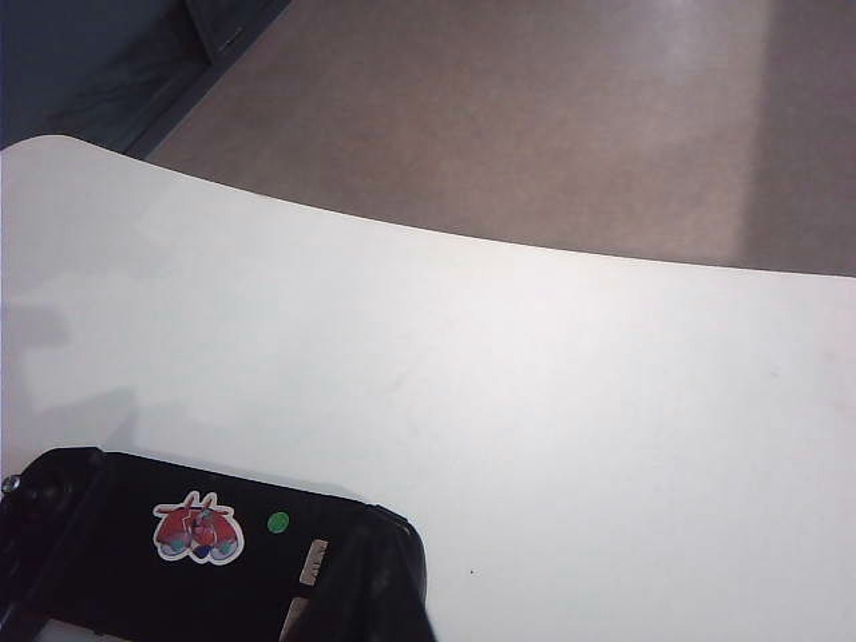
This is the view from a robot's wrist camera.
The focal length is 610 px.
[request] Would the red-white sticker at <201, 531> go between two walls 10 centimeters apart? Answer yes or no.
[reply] yes
